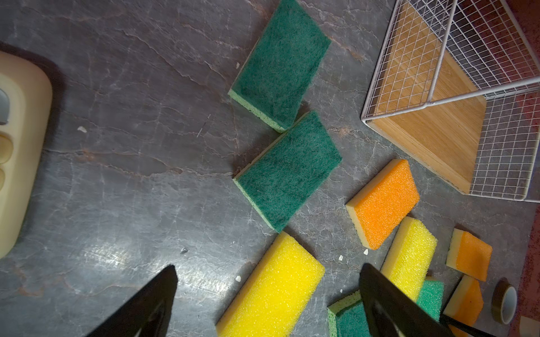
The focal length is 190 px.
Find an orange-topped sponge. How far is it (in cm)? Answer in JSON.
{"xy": [379, 206], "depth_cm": 25.9}
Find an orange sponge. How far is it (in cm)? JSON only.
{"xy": [465, 303], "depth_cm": 37.0}
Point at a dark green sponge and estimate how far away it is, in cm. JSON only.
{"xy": [347, 322], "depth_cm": 24.2}
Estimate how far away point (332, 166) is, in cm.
22.8
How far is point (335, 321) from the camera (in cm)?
24.1
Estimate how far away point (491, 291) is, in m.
0.448
